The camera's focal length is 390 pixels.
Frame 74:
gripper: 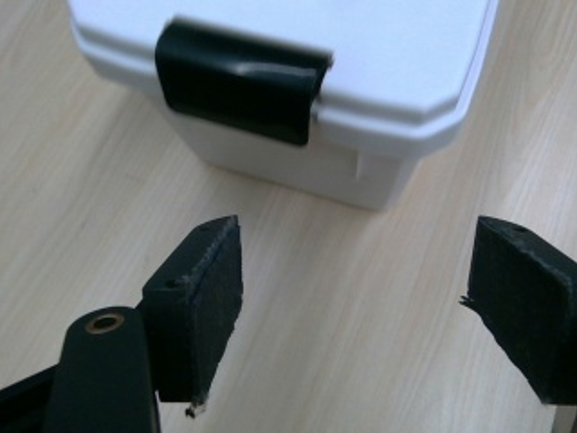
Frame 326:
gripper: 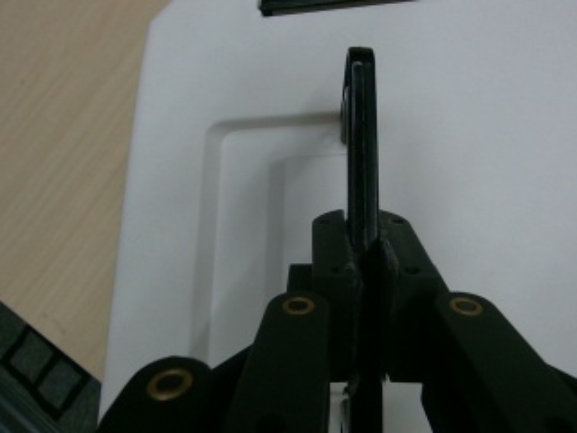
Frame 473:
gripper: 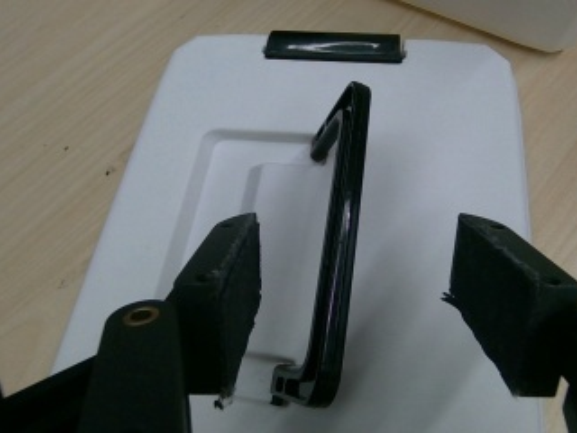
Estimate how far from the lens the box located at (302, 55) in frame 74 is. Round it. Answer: about 15 cm
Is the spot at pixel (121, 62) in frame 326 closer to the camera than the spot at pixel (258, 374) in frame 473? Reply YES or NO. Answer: NO
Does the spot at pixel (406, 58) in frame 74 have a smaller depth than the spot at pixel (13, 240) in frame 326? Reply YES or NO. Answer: YES
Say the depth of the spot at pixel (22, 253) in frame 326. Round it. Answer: about 27 cm
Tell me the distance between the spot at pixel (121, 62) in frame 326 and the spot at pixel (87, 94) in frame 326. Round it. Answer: about 3 cm
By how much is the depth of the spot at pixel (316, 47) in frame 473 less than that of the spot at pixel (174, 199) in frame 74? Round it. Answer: 11 cm
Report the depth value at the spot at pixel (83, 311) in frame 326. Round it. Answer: about 26 cm
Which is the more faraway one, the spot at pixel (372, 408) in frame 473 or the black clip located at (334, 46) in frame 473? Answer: the black clip located at (334, 46) in frame 473
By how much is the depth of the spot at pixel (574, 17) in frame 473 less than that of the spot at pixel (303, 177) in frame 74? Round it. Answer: 8 cm
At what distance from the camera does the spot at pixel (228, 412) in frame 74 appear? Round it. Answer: about 25 cm
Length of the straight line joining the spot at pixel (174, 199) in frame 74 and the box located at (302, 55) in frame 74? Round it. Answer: about 18 cm
